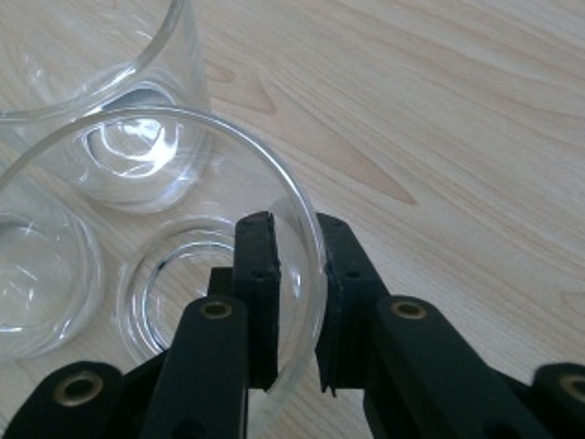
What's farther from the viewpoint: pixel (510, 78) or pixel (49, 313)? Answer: pixel (510, 78)
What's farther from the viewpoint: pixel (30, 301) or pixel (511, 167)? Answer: pixel (511, 167)
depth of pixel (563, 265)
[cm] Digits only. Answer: 16.5
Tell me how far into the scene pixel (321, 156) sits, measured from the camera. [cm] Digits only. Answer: 17.5
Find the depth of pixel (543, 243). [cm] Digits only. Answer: 16.7
